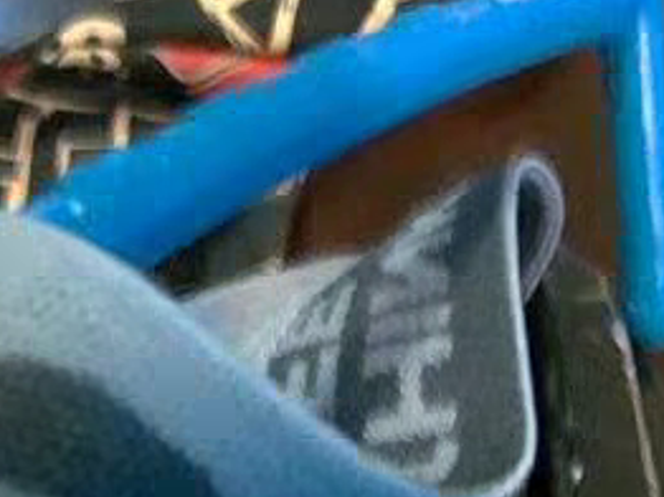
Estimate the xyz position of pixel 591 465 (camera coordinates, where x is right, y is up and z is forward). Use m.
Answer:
(0.018, -0.015, 0.070)

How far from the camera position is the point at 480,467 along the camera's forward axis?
70 millimetres

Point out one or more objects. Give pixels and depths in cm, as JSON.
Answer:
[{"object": "grey waistbanded garment", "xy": [8, 485], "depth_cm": 6.4}]

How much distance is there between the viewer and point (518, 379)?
7.4 cm

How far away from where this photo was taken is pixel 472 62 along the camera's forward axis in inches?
3.69

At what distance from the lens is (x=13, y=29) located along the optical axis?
43.8 centimetres

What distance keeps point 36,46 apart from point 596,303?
0.987 feet

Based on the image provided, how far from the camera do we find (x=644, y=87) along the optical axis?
0.344 feet

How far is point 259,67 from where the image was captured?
1.225 feet

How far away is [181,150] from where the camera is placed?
87 millimetres

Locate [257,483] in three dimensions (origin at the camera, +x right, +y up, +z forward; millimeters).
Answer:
(-4, -14, 64)

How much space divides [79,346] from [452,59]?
45mm

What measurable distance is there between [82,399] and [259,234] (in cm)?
26.8

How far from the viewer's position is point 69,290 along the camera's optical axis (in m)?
0.064
